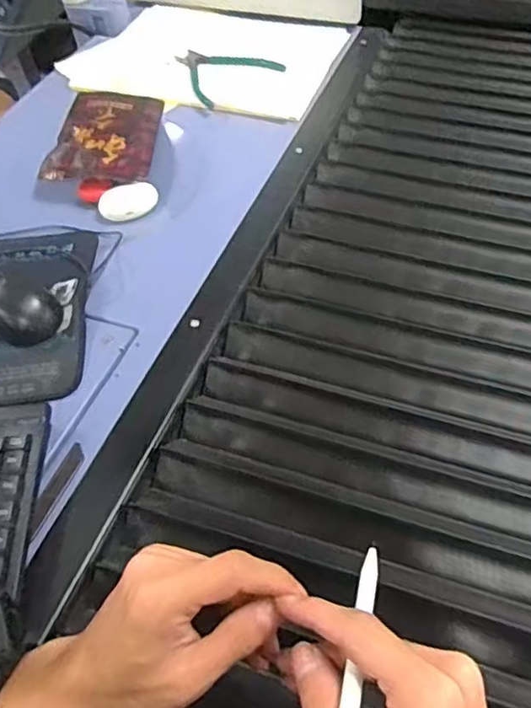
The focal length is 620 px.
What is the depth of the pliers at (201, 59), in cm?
80.6
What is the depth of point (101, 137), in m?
0.717
